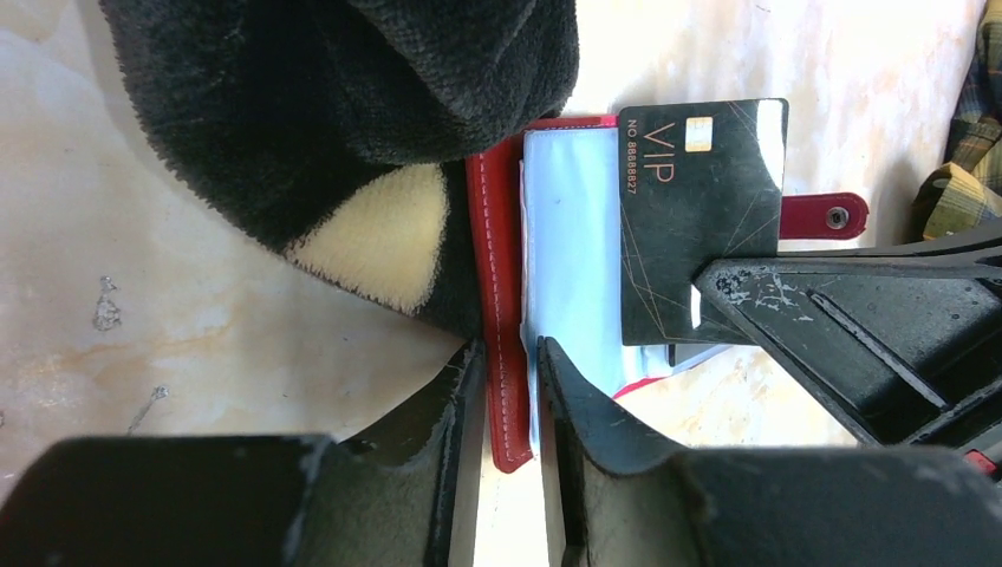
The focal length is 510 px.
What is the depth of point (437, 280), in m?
0.130
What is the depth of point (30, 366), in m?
0.092
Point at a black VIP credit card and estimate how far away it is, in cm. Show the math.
Position in the image: (701, 148)
Endpoints: (702, 103), (707, 341)
Size in pixels = sqrt((707 - 702)^2 + (341 - 103)^2) = 238 px
Physical size: about 8.3 cm
Distance = focal length * physical size / size in pixels = 510 * 8.3 / 238 = 17.8 cm
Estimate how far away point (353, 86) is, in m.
0.099
